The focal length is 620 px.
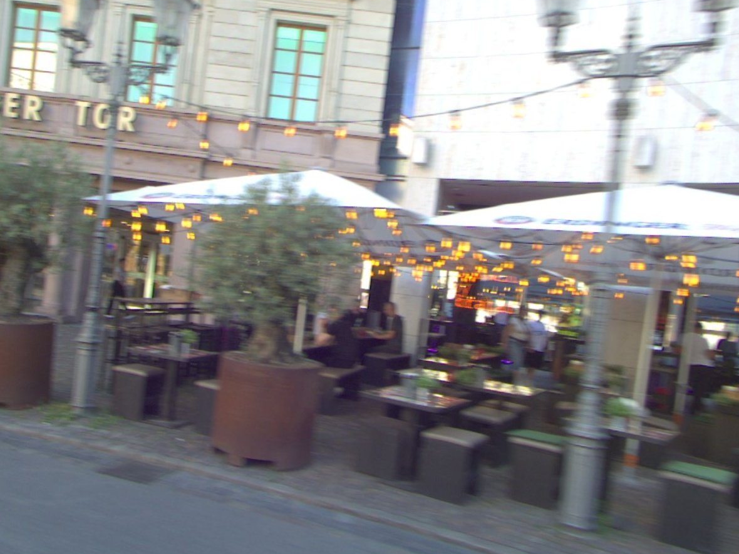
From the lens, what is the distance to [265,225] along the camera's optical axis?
482 centimetres

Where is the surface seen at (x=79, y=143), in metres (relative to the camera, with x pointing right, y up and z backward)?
(-6.42, 2.85, -13.34)

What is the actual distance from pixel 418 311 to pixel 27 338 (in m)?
9.18

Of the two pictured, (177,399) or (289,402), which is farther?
(177,399)

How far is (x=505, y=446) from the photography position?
6.50 metres

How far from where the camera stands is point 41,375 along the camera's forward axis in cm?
630

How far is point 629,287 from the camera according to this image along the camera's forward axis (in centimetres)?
1239

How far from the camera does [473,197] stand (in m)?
16.0

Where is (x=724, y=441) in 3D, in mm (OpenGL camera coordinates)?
(4424, -1996, -8090)

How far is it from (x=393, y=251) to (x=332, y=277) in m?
4.34

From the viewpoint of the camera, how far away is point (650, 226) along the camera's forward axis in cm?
518

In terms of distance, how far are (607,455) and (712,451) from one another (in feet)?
12.8

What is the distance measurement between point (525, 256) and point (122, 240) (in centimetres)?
1575

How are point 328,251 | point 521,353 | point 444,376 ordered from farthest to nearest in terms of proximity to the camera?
1. point 521,353
2. point 444,376
3. point 328,251

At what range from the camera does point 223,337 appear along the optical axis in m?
9.48

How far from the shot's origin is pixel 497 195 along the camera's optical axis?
15385mm

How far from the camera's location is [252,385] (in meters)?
5.21

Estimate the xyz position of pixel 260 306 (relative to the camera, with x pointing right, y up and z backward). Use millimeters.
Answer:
(-868, -226, -4826)

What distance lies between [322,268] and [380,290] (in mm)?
14946

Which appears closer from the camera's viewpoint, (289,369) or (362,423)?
(289,369)

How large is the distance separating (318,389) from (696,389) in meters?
8.77

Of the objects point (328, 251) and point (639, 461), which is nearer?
point (328, 251)

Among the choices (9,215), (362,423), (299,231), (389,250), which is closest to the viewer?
(299,231)
